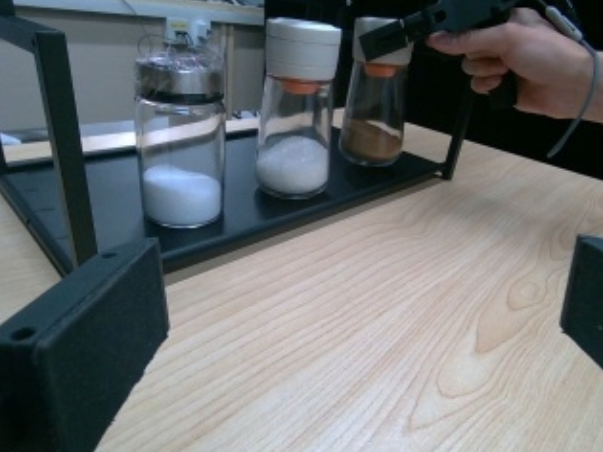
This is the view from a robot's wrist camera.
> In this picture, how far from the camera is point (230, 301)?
roughly 29.0 cm
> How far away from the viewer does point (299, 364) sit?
roughly 24.3 cm
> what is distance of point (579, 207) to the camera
roughly 49.6 cm
